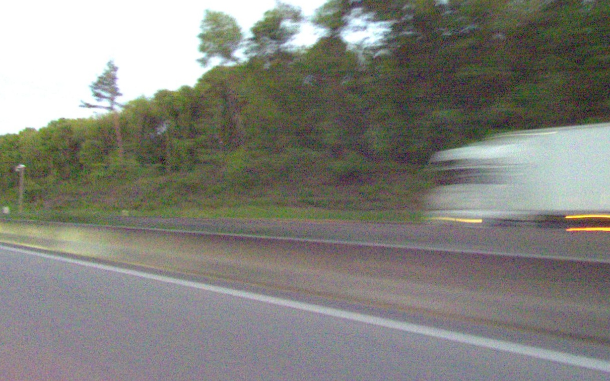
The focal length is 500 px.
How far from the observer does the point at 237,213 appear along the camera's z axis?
46.2 metres

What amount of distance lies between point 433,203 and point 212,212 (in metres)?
24.5

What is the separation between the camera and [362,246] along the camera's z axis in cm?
876

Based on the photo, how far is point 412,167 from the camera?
3919 cm

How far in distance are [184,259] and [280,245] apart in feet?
9.75

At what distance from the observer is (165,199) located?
61643 mm

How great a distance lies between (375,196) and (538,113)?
43.4ft

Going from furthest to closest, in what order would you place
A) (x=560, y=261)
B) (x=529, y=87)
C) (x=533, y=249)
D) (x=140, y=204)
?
(x=140, y=204), (x=529, y=87), (x=533, y=249), (x=560, y=261)

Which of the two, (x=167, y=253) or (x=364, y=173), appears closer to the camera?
(x=167, y=253)

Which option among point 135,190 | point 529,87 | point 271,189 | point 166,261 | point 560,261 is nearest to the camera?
point 560,261

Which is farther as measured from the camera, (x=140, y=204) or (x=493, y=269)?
(x=140, y=204)

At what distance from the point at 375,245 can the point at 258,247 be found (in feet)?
6.95

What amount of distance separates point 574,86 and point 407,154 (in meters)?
13.2

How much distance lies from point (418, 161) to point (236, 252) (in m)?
32.5

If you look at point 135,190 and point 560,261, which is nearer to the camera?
point 560,261

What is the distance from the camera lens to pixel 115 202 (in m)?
71.4

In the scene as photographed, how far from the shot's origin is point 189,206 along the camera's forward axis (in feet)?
182

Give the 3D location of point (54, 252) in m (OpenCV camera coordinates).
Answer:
(-7.41, 1.79, 15.35)

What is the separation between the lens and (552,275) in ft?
17.3

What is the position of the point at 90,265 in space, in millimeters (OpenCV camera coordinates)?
(-5101, 1752, 12273)

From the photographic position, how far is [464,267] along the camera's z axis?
5.97 metres

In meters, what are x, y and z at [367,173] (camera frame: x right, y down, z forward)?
(5.58, -1.41, 43.50)

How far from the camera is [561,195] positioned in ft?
51.6
